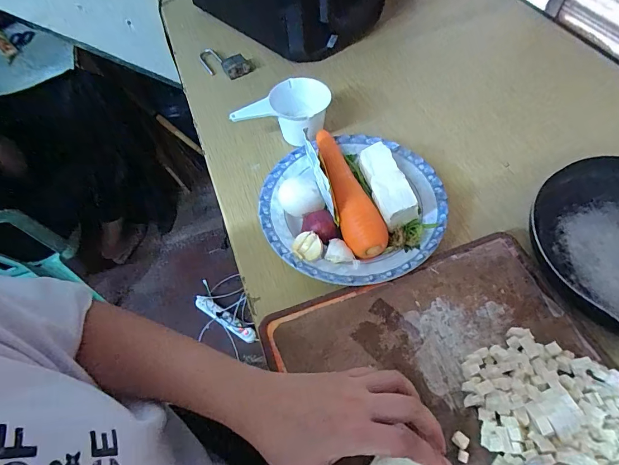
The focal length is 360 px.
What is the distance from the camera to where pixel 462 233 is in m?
0.430

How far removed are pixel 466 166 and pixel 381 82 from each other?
8.44 inches

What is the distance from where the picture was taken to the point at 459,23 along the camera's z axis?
69.9 cm

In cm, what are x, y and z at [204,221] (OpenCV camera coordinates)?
(-49.7, -5.4, 171.8)

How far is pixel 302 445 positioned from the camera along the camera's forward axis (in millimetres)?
267

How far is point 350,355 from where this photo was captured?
35.0 centimetres

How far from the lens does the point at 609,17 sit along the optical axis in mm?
1098

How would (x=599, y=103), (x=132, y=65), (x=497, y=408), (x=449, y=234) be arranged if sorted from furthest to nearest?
(x=132, y=65)
(x=599, y=103)
(x=449, y=234)
(x=497, y=408)

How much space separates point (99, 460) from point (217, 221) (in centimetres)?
156.0

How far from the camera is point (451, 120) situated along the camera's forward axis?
0.552m

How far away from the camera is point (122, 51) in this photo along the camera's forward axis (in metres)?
1.040

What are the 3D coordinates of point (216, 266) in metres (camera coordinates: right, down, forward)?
(-0.426, 0.157, 1.660)

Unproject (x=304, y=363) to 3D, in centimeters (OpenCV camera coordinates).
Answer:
(-0.5, 12.5, 34.7)

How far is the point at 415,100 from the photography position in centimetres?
57.8

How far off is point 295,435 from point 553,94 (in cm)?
60.5

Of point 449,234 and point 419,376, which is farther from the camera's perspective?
point 449,234

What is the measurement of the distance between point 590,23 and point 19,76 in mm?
1878

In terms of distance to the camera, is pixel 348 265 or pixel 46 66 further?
pixel 46 66

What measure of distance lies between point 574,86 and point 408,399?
21.89 inches

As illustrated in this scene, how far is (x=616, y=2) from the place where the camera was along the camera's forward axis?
3.449 ft

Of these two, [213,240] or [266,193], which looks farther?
[213,240]

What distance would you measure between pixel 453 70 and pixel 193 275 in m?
1.371

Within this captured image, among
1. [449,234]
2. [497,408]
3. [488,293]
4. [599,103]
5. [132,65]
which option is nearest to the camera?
[497,408]
